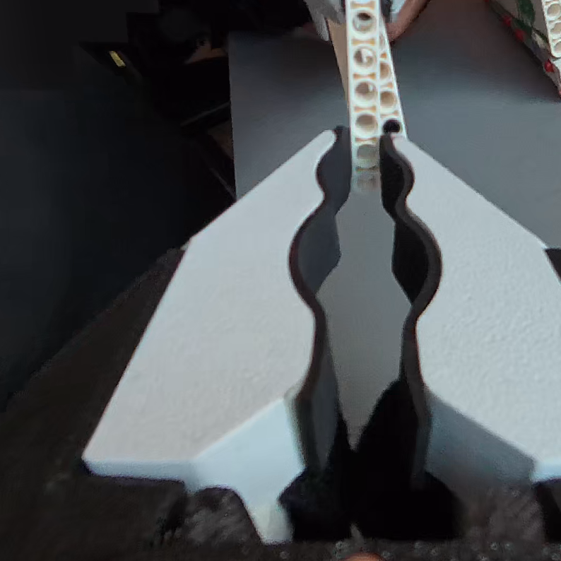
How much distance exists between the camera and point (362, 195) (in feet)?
0.779

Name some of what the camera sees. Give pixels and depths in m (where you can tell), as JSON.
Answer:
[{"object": "white beams", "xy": [366, 67], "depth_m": 0.130}, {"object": "black pin", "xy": [391, 126]}]

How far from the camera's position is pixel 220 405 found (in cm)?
7.5

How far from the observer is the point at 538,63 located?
0.745 feet

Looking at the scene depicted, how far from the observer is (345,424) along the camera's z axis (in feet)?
0.613

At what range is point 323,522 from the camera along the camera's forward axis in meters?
0.170
